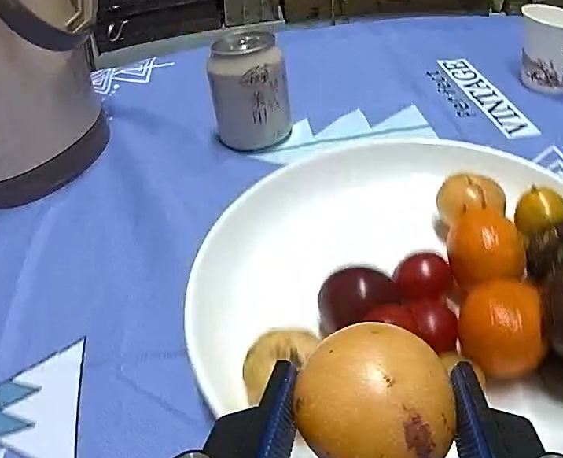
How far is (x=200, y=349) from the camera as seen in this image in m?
0.222

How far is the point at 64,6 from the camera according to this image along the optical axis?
14.48 inches

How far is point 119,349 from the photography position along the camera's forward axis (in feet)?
0.894

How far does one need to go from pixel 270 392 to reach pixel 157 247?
246 mm

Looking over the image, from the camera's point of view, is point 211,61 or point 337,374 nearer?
point 337,374

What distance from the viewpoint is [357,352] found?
0.104 meters

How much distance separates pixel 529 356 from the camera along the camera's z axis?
18.8 cm

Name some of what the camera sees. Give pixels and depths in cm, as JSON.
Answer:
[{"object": "paper cup", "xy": [549, 47], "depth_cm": 40.7}, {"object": "drink can", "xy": [248, 90], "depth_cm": 37.3}, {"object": "blue patterned tablecloth", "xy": [57, 267], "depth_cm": 33.7}, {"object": "dark red plum", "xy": [353, 294], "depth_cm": 22.6}, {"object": "white plate", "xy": [262, 258], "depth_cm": 29.0}]

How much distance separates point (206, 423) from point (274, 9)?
1310mm

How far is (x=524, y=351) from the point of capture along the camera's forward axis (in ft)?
0.614

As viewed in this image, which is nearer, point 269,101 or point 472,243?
point 472,243

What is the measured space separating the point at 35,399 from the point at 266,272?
0.164 meters

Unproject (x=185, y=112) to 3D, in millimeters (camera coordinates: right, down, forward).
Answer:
(-101, -117, 478)

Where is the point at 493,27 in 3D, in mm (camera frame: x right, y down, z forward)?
(285, -290, 591)

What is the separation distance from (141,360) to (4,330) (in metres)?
0.122

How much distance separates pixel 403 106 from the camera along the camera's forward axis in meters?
0.440

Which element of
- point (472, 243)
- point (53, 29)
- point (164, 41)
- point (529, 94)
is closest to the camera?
point (472, 243)

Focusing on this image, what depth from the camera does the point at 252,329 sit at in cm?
25.8
